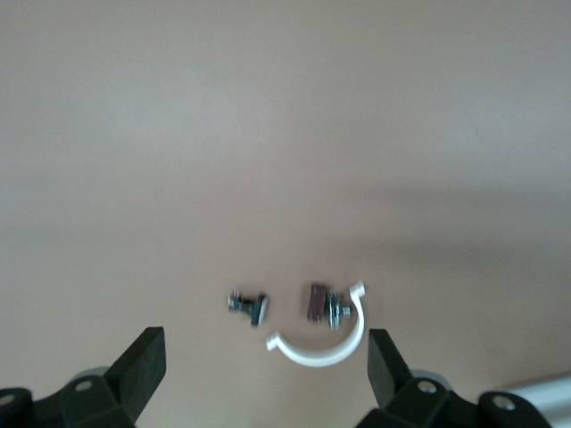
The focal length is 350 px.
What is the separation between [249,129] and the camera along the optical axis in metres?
0.553

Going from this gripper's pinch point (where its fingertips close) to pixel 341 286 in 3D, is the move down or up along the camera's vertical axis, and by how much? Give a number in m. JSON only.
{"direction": "down", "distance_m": 0.057}

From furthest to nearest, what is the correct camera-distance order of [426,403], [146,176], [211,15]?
[146,176]
[211,15]
[426,403]

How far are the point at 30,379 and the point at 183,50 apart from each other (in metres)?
0.673

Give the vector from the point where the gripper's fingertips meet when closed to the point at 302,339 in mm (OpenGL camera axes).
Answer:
(35, -156, -455)

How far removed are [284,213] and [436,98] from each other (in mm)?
299

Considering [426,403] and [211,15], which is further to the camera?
[211,15]

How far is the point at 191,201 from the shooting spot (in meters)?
0.580

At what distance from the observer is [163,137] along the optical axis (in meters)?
0.562

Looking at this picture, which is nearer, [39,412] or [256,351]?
[39,412]

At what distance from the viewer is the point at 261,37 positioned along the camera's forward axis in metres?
0.526

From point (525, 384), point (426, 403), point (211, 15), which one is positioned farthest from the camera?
point (525, 384)

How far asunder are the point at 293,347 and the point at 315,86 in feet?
1.462

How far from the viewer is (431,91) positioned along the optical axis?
20.85 inches

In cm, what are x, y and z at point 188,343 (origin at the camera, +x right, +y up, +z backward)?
(-18.3, -23.1, -63.1)

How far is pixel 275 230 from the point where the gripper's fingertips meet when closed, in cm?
42.2

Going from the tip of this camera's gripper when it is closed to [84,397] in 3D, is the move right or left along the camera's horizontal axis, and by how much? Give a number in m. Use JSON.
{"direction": "left", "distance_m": 0.049}

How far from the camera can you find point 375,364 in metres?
0.145

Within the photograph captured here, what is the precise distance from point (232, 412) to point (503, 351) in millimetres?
508

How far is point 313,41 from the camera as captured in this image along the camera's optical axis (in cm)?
52.3

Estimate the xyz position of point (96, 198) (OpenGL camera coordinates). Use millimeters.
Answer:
(-327, 33, -587)

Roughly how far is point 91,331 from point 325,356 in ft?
1.419

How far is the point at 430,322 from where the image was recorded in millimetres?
602

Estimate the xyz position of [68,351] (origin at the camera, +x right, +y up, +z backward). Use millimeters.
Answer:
(-415, -253, -646)

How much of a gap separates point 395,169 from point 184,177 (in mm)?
346

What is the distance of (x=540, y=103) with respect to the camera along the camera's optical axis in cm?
52.5
